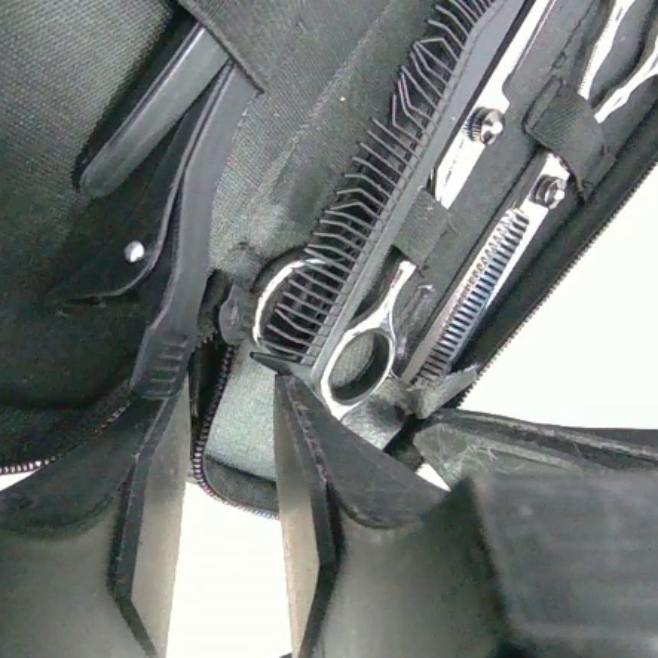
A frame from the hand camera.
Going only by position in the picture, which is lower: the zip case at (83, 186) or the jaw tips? the jaw tips
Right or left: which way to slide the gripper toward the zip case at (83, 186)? left
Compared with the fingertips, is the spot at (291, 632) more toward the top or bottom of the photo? bottom
